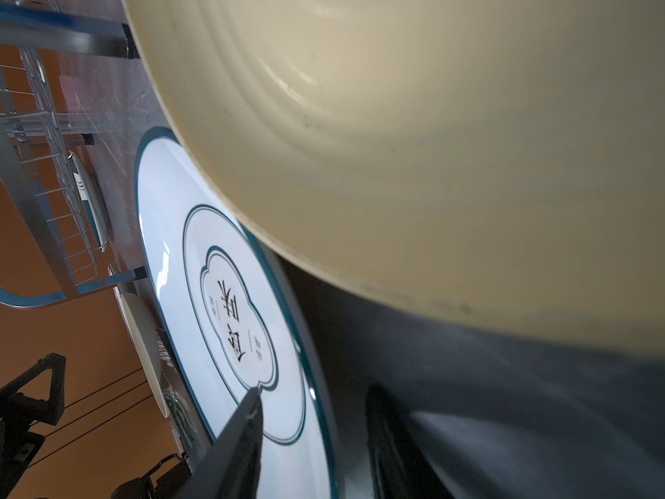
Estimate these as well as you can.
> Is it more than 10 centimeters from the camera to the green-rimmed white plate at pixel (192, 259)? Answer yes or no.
Yes
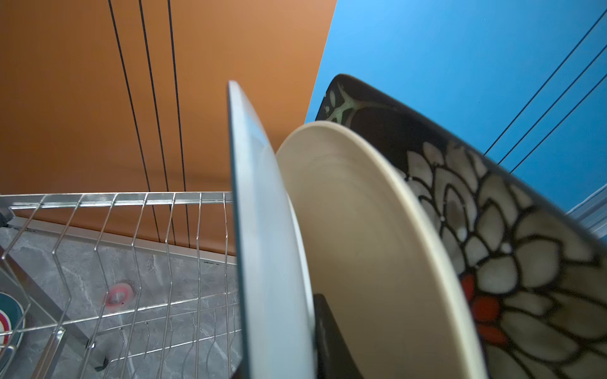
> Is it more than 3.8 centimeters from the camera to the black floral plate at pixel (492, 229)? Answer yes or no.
Yes
